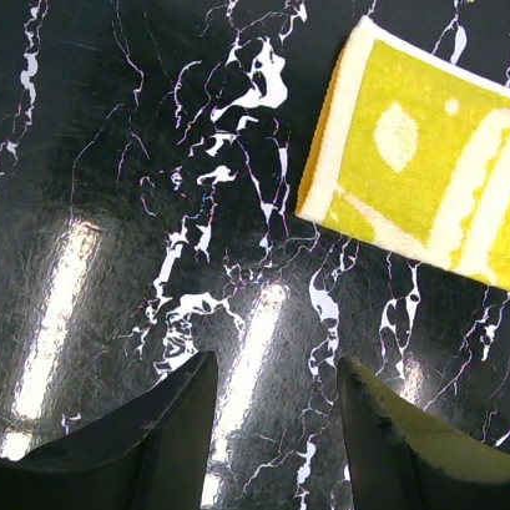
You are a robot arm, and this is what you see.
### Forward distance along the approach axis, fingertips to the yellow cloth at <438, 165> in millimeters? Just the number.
189

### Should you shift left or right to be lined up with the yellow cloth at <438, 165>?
right

